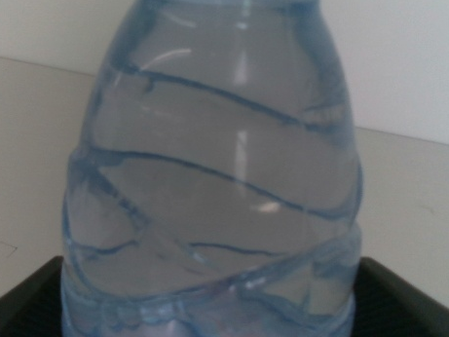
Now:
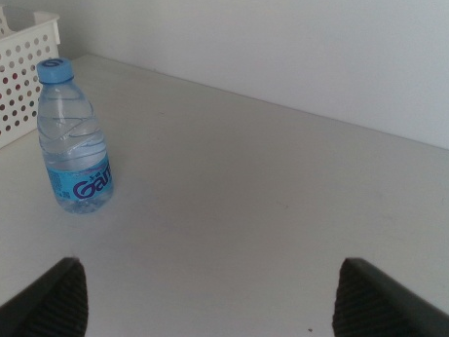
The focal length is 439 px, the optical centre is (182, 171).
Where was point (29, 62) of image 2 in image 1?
out of view
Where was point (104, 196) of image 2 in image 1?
out of view
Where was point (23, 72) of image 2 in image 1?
out of view
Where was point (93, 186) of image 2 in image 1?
out of view
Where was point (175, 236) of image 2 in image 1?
out of view
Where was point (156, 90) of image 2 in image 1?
out of view
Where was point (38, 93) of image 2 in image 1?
out of view
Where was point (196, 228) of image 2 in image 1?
out of view
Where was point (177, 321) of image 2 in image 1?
out of view
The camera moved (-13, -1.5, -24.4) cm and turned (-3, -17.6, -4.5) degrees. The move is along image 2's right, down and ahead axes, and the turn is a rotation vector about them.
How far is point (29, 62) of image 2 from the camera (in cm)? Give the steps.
Match in image 1: out of view, so can't triangulate
Depth ≈ 58.9 cm
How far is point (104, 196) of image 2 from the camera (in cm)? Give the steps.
Match in image 1: out of view, so can't triangulate
Depth ≈ 49.1 cm
